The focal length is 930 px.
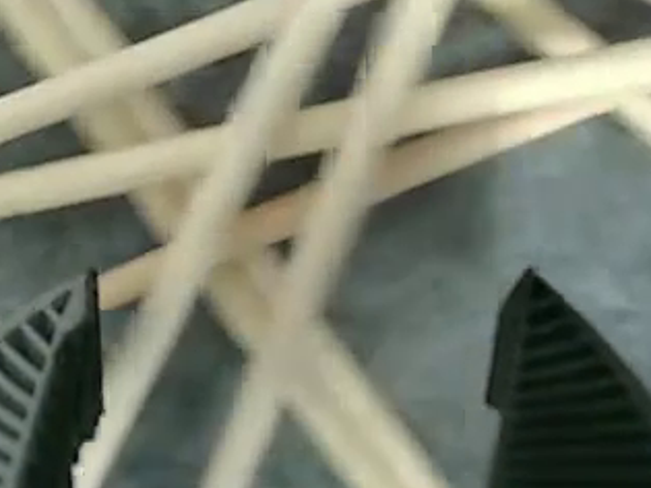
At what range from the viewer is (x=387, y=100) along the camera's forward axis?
13.2 cm

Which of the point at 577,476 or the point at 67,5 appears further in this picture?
the point at 67,5

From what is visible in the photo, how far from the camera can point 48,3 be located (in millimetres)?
135

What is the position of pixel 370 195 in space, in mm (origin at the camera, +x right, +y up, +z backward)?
(7, 7, -141)

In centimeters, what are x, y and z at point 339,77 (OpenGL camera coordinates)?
(0.2, 2.5, -14.2)

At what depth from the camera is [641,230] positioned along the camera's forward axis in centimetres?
14.2

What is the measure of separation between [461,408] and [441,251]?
25 millimetres

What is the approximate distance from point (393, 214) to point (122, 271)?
4.3 cm

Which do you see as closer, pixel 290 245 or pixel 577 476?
pixel 577 476

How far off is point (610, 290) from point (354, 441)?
0.044 metres

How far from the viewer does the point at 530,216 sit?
14.1cm

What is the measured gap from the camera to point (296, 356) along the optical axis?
5.64 inches

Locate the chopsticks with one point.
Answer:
(366, 106)

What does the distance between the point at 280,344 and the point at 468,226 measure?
3.3 cm

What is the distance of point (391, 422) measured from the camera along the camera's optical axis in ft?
0.487

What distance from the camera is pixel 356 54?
5.57 inches

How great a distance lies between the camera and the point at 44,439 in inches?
3.90
